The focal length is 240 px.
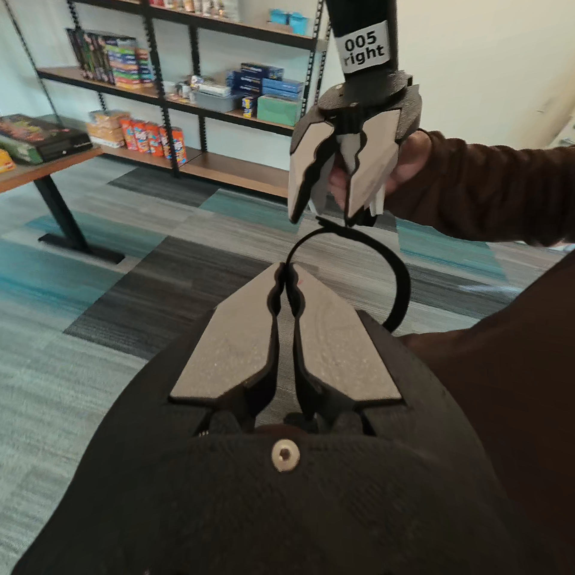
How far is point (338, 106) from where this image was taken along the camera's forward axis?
0.650 feet

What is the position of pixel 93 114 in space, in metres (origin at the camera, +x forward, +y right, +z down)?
(2.410, -1.940, -1.728)

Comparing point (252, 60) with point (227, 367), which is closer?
point (227, 367)

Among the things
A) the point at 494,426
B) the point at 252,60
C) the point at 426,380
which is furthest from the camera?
the point at 252,60

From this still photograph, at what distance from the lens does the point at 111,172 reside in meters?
2.39

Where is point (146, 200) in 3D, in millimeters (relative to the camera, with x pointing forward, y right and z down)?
(2126, -1242, -767)

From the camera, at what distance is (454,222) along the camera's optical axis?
0.30m

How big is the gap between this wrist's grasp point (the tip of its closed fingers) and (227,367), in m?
0.09

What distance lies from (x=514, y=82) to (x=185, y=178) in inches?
116.29

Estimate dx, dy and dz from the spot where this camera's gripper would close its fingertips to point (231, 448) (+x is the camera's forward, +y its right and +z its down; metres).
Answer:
(-0.101, -0.012, 0.049)

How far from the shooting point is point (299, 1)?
6.129ft

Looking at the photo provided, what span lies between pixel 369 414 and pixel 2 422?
1497 mm

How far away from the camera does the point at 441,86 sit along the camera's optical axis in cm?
201.6

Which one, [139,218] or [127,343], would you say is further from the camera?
[139,218]

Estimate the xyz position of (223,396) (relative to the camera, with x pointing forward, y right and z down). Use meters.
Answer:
(0.065, -0.017, 0.029)

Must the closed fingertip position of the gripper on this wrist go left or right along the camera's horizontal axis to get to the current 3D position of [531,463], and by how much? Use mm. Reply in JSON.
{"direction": "right", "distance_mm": 162}

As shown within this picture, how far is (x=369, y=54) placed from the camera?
0.645 feet

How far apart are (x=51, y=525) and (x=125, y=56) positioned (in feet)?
9.94

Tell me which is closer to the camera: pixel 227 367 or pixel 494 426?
pixel 227 367

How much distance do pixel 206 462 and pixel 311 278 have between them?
3.25 inches

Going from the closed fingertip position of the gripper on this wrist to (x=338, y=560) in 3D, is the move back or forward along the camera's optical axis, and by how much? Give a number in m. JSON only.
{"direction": "back", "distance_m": 0.114}

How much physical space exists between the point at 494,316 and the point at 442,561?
302mm

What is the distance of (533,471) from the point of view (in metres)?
0.16

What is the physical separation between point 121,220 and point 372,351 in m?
2.31

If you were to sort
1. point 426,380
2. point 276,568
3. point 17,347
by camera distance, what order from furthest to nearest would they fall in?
point 17,347, point 426,380, point 276,568

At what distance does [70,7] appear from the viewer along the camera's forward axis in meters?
2.20

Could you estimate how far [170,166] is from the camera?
2436 millimetres
